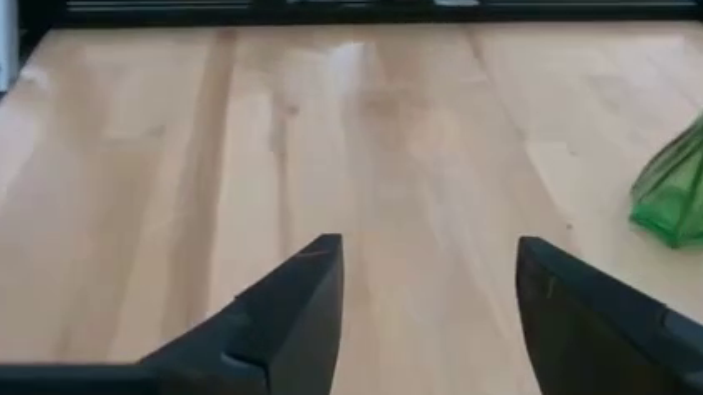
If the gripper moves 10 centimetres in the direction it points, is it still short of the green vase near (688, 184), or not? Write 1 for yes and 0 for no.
1
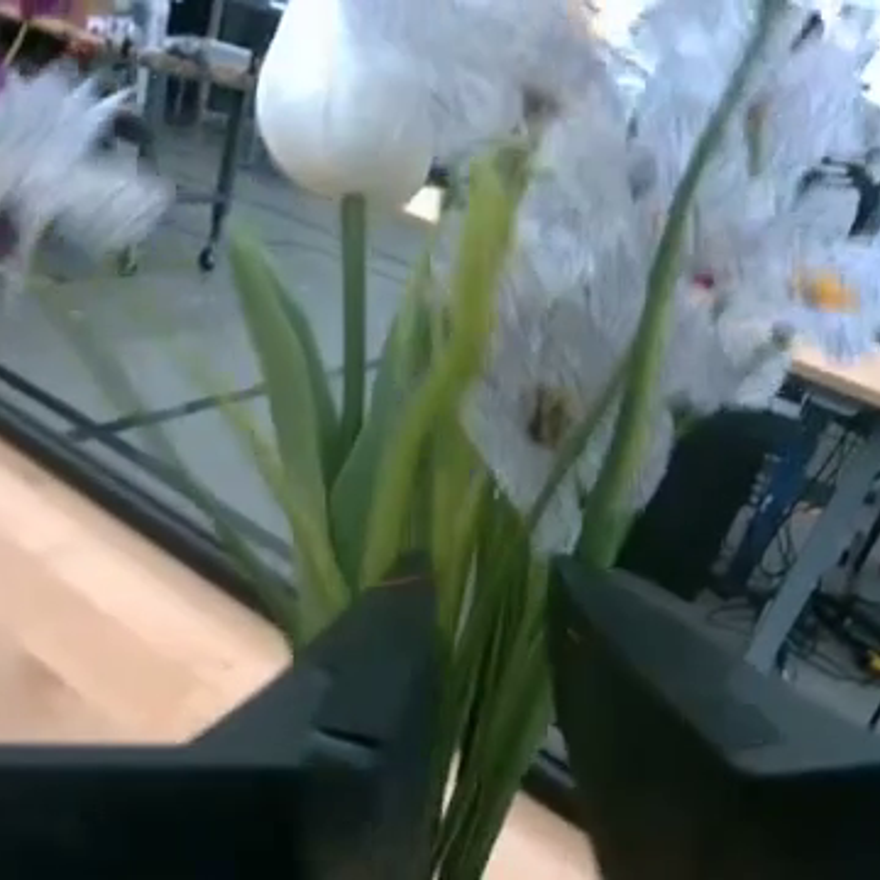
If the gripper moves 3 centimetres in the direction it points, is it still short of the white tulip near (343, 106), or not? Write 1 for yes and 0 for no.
1
